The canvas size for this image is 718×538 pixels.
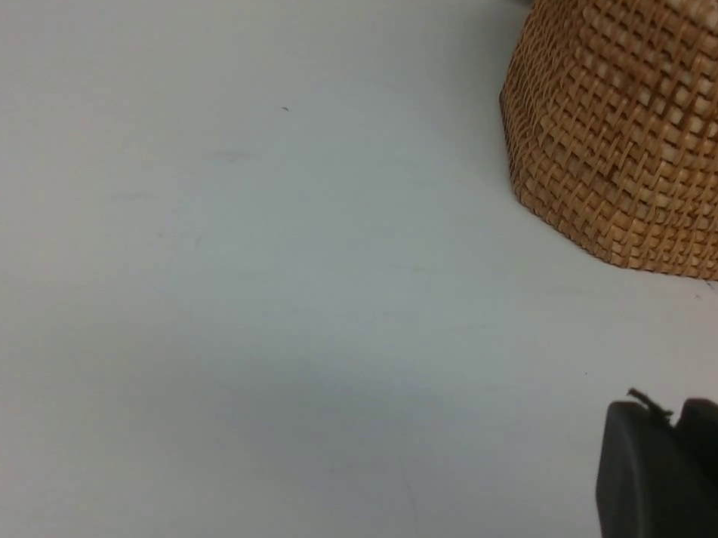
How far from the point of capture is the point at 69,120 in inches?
12.72

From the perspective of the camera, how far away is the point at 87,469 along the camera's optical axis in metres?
0.21

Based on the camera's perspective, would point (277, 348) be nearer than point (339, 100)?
Yes

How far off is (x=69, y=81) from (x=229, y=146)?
8.8 cm

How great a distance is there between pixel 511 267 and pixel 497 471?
0.343 ft

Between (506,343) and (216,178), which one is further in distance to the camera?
(216,178)

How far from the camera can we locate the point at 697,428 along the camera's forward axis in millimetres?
104

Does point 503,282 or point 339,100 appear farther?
point 339,100

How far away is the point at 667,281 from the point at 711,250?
0.079 ft

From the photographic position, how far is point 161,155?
12.52 inches

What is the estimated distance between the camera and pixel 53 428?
21.6 cm

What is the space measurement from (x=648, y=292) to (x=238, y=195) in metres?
0.19

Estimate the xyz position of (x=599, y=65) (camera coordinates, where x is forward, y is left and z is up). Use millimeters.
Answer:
(282, -100, 85)

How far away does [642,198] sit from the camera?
0.949 feet

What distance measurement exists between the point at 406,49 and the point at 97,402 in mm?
299

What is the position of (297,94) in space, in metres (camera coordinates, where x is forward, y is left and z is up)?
(0.374, 0.033, 0.095)

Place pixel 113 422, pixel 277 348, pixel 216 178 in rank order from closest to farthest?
pixel 113 422, pixel 277 348, pixel 216 178

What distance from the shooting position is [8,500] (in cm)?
19.9

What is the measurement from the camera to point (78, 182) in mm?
296

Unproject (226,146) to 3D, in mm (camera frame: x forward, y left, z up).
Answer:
(331, 63, 59)

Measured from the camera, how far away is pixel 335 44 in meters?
0.42

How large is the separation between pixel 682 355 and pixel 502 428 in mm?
98

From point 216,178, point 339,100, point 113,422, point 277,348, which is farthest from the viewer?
point 339,100
